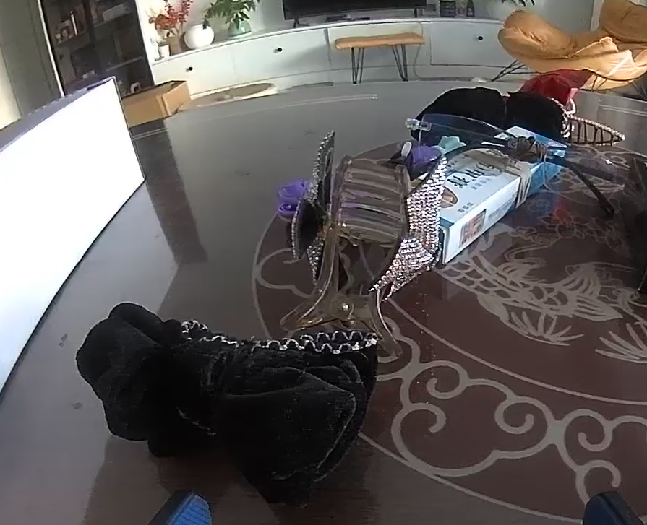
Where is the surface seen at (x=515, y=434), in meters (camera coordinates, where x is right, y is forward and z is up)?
(0.058, 0.118, -0.051)

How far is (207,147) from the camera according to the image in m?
0.38

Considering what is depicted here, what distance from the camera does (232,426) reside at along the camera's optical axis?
0.10m

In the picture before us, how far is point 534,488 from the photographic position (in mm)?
102

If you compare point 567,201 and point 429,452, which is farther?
point 567,201

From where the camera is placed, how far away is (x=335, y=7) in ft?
8.55

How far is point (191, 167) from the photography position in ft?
1.12

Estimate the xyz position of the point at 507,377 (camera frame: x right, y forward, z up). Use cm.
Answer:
(6.1, 13.5, -3.7)

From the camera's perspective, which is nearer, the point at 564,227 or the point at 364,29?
the point at 564,227

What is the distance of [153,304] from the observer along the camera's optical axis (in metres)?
0.20

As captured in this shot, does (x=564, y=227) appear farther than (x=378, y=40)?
No

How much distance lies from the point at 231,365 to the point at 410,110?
337 millimetres

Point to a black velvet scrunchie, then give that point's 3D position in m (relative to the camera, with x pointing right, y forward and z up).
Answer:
[232, 401], at (-0.023, 0.106, -0.034)

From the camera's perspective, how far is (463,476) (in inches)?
4.33

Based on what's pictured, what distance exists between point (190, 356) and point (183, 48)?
10.229 feet

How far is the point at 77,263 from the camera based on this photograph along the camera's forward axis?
25.1cm

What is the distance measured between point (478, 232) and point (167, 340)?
0.14 m

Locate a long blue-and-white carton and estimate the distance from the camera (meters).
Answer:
(492, 206), 0.198 meters

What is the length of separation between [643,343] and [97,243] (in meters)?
0.31
